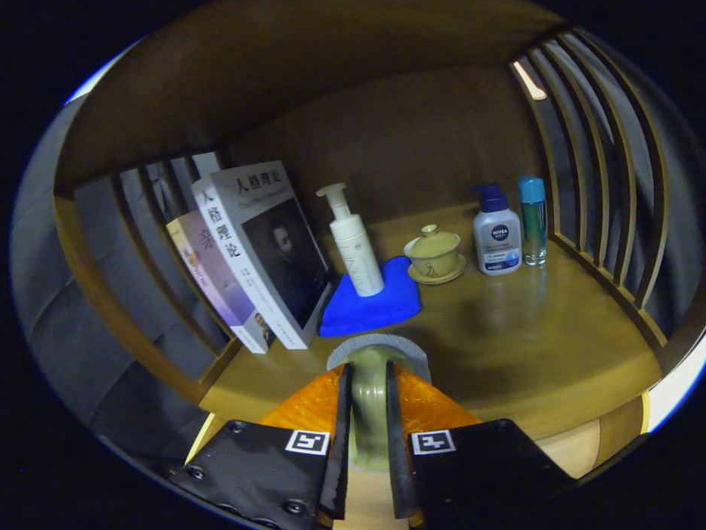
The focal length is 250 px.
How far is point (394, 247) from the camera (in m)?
0.419
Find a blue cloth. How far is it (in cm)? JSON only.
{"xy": [355, 313], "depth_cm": 30.5}
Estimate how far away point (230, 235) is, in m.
0.222
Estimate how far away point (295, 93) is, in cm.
25.6
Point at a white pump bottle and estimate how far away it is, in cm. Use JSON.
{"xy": [348, 230], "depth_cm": 30.6}
